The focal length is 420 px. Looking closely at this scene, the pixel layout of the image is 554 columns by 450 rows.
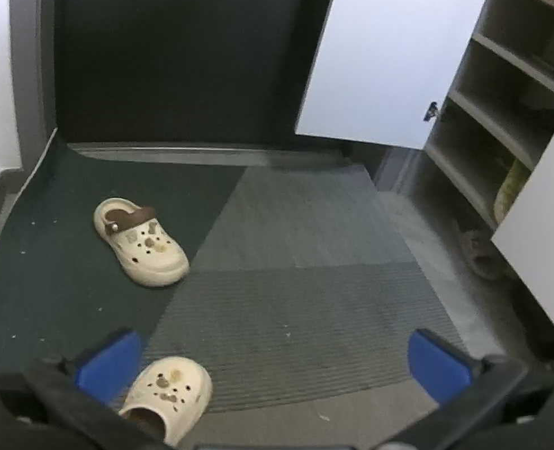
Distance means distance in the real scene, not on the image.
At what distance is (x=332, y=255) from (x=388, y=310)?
7.36 inches

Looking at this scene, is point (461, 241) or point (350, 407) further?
point (461, 241)

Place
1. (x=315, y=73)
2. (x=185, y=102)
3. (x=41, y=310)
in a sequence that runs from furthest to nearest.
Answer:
(x=185, y=102) → (x=315, y=73) → (x=41, y=310)

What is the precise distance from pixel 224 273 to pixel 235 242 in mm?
96

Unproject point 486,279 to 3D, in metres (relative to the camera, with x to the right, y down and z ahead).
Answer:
(0.566, 0.144, 1.015)

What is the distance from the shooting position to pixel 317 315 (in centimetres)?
81.2

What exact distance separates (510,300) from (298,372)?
65.8cm

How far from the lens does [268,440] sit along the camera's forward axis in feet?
1.944

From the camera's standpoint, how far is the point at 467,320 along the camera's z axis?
2.946 ft

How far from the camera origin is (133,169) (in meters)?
1.025

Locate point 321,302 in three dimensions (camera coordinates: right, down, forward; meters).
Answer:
(0.092, 0.158, 0.842)

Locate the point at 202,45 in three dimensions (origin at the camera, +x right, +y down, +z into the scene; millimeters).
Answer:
(-189, -458, 983)

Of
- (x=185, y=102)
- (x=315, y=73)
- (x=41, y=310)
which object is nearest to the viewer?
(x=41, y=310)

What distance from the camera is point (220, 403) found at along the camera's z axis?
2.054ft

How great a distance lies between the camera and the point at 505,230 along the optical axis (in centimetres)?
81.7

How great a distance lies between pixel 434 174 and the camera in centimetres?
119.6

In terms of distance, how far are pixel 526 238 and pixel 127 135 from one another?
103.3 cm

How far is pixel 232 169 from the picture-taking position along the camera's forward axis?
44.20 inches

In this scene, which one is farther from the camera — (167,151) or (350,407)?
(167,151)

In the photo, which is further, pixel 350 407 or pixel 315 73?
pixel 315 73

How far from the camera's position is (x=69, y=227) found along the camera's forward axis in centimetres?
82.4

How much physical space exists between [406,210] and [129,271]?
0.790 meters

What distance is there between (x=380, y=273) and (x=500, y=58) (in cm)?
67.7
